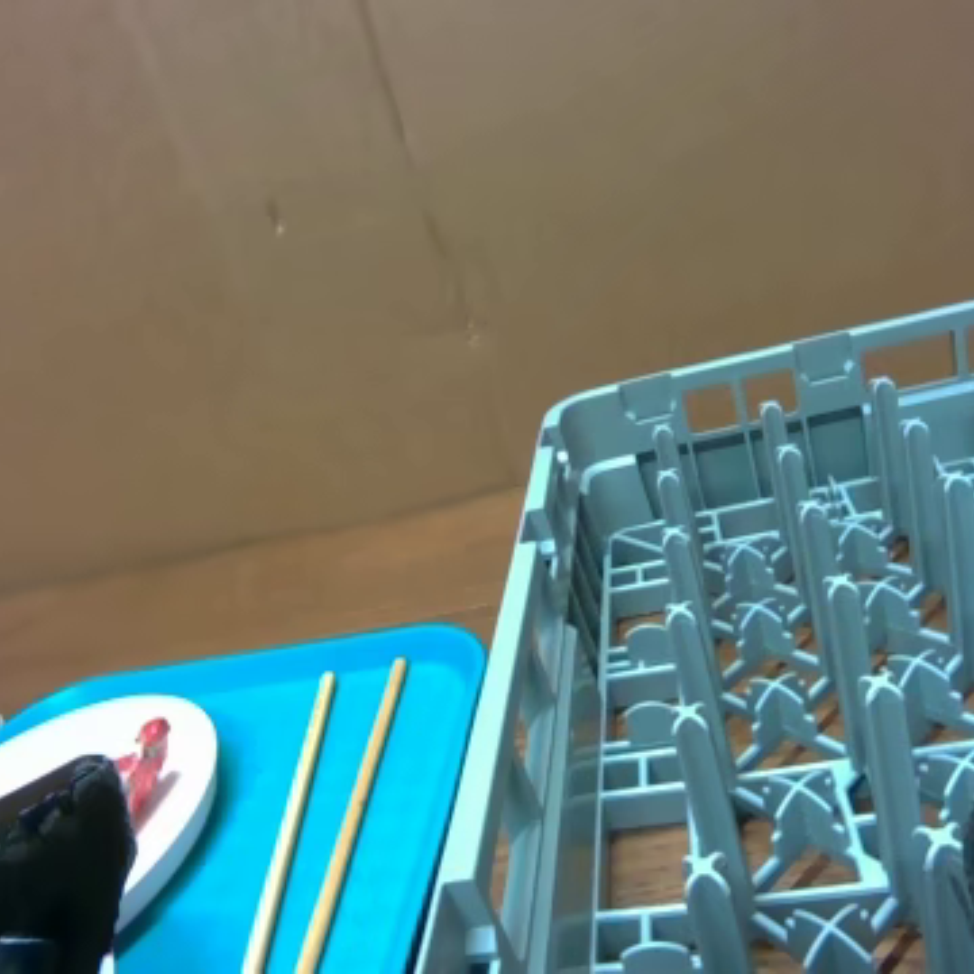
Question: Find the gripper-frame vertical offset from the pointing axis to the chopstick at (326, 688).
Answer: 21.8 cm down

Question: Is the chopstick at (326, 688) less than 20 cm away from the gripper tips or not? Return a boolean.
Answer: false

